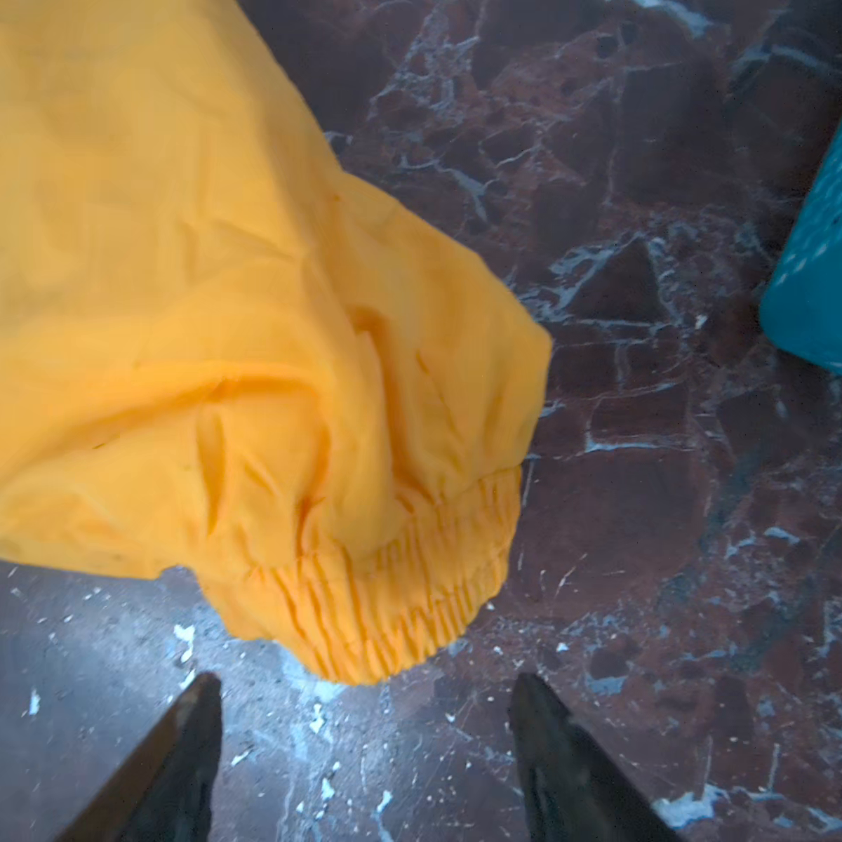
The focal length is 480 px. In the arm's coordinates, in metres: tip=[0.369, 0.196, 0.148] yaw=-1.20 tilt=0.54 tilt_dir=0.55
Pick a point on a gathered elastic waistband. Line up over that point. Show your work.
Gathered elastic waistband: at (382, 590)
Going straight down, the gripper lands at: (372, 619)
Offset right in the picture ≈ 0.003 m
Offset up in the picture ≈ 0.007 m
Picture right, in the arm's axes = (cos(yaw), sin(yaw)) = (cos(-1.20), sin(-1.20)) = (0.362, -0.932)
Picture up, in the arm's axes = (-sin(yaw), cos(yaw)) = (0.932, 0.362)
Move = offset right · picture right + offset up · picture up = 0.003 · (0.362, -0.932) + 0.007 · (0.932, 0.362) = (0.008, 0.000) m
Target = tip + move = (0.369, 0.196) + (0.008, 0.000) = (0.377, 0.196) m
Distance to move = √(0.008² + 0.000²) = 0.008 m
Lined up before the move (within 0.02 m)? 0.008 < 0.02, so yes
